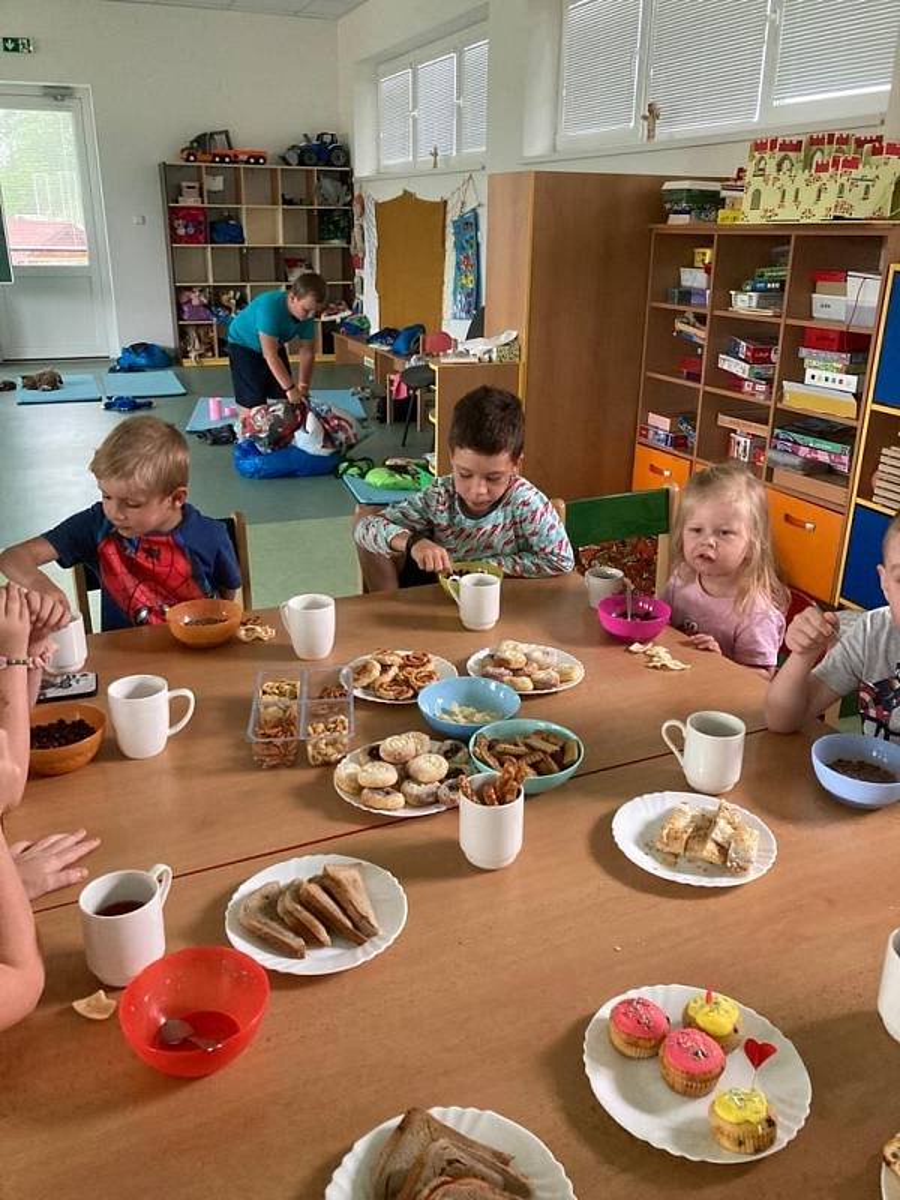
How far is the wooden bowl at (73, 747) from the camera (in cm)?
130.3
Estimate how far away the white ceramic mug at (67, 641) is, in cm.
157.2
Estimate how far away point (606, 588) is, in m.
1.874
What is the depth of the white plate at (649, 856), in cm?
114.6
